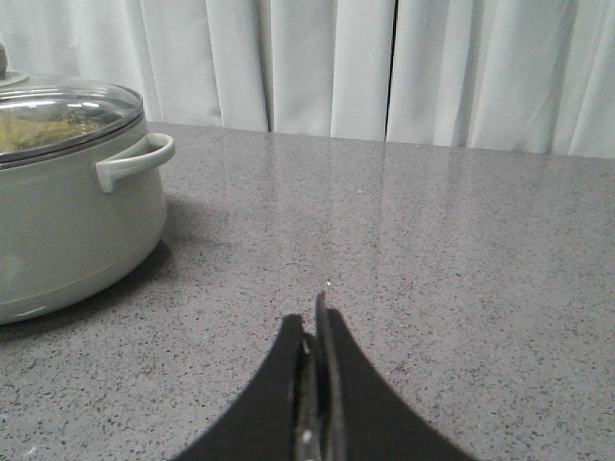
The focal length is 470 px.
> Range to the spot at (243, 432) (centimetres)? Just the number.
6.8
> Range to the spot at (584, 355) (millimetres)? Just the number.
341
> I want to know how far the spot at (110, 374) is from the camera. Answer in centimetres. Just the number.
32.8
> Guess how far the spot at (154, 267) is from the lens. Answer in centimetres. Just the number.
44.4
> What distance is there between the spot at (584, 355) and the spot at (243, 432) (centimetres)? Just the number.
35.0
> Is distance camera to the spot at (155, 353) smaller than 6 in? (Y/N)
N
